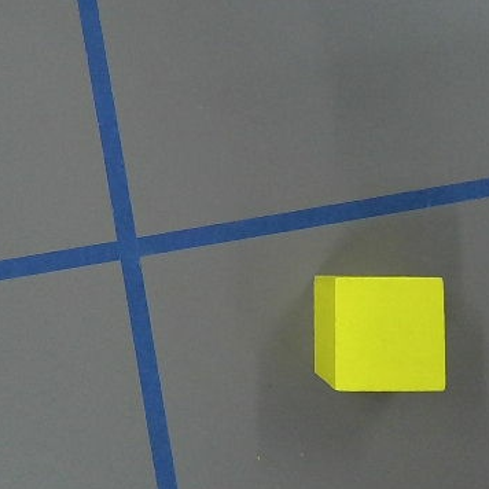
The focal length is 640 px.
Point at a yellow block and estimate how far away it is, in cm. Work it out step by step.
Position in the image: (381, 341)
Opposite edges: (379, 278), (379, 390)
Span in the image = 390 - 278 = 112 px
True span ≈ 5.0 cm
Distance = focal length × true span / span in the image = 640 × 5.0 / 112 = 28.6 cm
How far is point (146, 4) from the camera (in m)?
0.334
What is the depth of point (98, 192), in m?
0.329
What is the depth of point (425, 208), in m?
0.337
